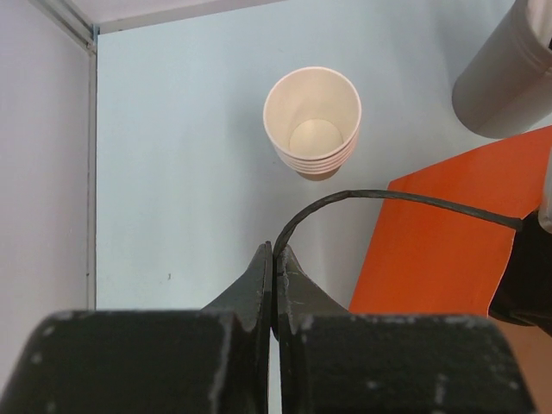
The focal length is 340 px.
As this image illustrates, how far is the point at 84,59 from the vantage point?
52.6 cm

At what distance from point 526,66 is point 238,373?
0.37m

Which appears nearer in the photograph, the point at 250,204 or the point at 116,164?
the point at 250,204

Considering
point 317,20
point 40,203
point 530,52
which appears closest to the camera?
point 530,52

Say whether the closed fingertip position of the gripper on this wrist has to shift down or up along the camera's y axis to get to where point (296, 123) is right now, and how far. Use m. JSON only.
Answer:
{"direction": "up", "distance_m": 0.115}

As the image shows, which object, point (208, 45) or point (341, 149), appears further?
point (208, 45)

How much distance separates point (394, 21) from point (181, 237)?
0.41 meters

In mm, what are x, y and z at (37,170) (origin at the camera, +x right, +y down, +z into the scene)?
(-310, -50, 429)

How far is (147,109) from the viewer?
1.577 ft

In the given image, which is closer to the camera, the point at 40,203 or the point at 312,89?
the point at 312,89

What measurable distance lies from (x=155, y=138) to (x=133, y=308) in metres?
0.23

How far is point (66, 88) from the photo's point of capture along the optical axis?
1.622 feet

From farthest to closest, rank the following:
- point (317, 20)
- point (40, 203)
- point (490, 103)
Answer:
point (317, 20)
point (40, 203)
point (490, 103)

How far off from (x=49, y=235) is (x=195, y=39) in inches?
13.31

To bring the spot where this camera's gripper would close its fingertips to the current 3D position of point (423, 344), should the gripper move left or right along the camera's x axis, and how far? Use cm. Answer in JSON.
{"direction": "right", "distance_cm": 1.6}

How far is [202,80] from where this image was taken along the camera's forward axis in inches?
18.78

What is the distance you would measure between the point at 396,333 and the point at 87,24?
2.134 ft

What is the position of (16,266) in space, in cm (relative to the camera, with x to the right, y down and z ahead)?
(-30.4, 6.6, 38.6)

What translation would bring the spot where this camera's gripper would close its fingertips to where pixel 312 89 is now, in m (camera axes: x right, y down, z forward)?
(0.035, -0.137, 0.185)

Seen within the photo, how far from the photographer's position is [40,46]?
1.487 feet

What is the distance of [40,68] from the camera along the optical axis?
0.45m

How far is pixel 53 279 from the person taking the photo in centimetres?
42.9

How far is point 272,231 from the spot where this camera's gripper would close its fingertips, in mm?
279

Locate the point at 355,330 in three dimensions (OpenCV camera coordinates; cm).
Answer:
(0.8, 1.2, 3.3)

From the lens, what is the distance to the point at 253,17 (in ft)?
1.59

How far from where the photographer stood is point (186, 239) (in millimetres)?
441

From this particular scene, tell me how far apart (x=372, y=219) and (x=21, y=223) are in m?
0.42
